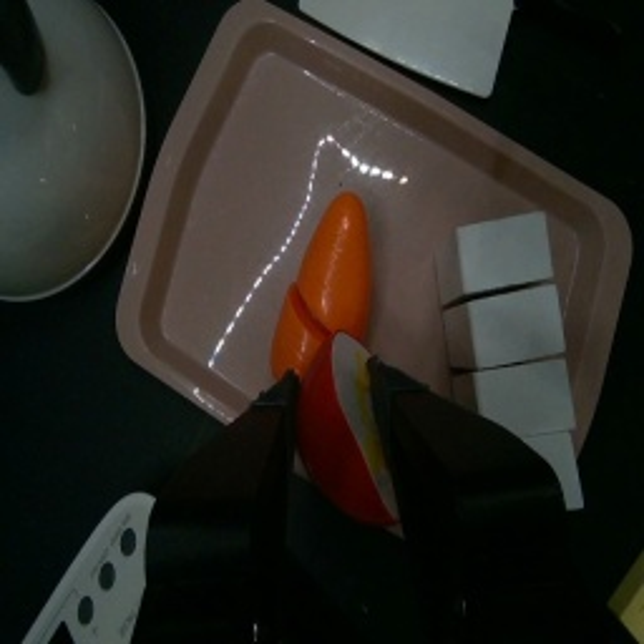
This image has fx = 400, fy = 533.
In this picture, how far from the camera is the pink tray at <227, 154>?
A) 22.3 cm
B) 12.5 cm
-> A
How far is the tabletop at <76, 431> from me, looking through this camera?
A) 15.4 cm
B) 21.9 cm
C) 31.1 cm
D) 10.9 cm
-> B
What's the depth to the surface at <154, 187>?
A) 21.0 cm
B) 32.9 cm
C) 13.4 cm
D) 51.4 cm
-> A
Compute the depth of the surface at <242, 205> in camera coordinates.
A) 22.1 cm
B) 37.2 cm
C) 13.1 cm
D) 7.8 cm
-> A
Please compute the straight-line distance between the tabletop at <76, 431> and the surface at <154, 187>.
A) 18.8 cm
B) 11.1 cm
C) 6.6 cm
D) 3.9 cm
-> B
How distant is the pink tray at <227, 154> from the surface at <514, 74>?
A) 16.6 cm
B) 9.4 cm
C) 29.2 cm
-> A
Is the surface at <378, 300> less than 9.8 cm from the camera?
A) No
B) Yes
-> A
